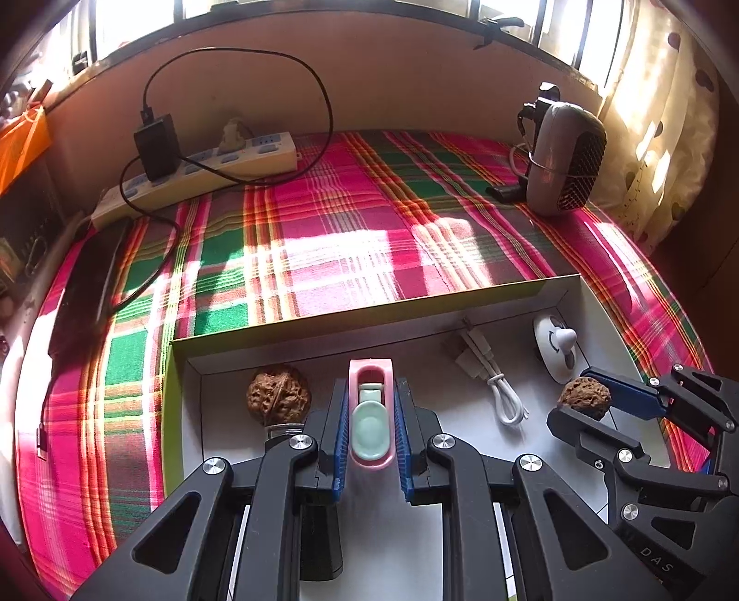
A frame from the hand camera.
<question>From the camera, how far is the spot at pixel <286, 335>?
1) 8.6 cm
2) 12.3 cm
3) 6.0 cm
4) 17.6 cm</question>
<answer>2</answer>
<question>I'd like to know the distance between the spot at pixel <460, 238> and the spot at pixel <520, 271>.
1) 9.2 cm
2) 5.5 cm</question>
<answer>2</answer>
<question>The spot at pixel <327, 389> is less than 10 cm from camera, true?
1) No
2) Yes</question>
<answer>1</answer>
<question>How far does the spot at pixel <225, 473> lie from the point of view of this shot?
1) 4.0 cm
2) 9.7 cm
3) 6.2 cm
4) 15.1 cm</question>
<answer>3</answer>
<question>I need to know: is the spot at pixel <192, 150> over 50 cm from the camera?
1) Yes
2) No</question>
<answer>2</answer>
<question>Need depth of the spot at pixel <520, 271> from the camera.
1) 20.1 cm
2) 34.2 cm</question>
<answer>1</answer>
<question>Does the spot at pixel <338, 184> lie farther from the camera than the spot at pixel <460, 238>?
1) Yes
2) No</question>
<answer>1</answer>
